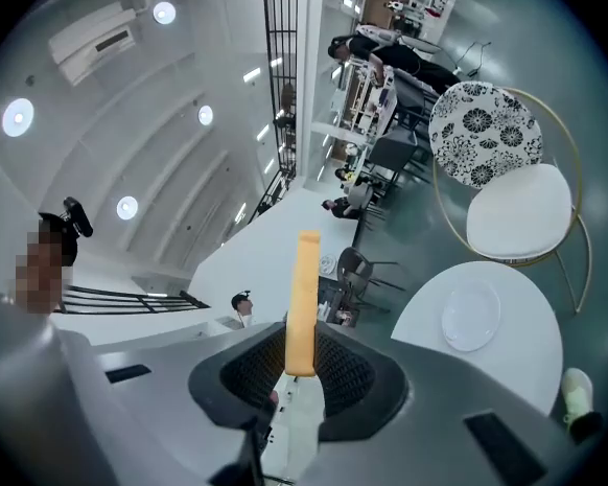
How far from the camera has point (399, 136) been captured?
3.932 feet

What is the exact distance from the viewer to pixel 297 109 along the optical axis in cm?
357.5

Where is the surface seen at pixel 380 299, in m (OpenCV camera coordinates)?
(0.951, 0.694, 1.778)

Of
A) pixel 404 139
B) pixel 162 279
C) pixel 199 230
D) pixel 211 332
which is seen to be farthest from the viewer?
pixel 199 230

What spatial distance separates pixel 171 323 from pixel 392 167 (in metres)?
3.309

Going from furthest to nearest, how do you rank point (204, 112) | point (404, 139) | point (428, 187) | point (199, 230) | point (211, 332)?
point (199, 230) > point (204, 112) > point (211, 332) > point (428, 187) > point (404, 139)

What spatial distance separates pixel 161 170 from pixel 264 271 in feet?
14.488

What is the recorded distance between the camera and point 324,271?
342.3 cm

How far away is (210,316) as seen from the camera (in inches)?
101.74

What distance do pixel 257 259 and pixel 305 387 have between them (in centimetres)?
436.0

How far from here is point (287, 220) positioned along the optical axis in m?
3.941

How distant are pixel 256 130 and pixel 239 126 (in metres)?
1.156

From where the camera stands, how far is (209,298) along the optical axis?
3212 millimetres

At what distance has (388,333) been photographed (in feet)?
4.413

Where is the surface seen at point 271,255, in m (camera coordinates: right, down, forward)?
(-0.755, 0.288, 3.549)

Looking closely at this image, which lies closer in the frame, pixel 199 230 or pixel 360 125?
pixel 360 125

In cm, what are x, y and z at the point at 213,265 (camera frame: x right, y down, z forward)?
(-217.6, 55.4, 344.3)

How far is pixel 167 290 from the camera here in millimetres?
4206

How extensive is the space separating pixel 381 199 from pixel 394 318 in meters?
2.441

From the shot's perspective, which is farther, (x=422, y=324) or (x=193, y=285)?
(x=193, y=285)

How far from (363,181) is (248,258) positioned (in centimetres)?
296.2

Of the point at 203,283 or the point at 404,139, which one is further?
the point at 203,283

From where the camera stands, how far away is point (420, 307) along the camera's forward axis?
1.298 ft
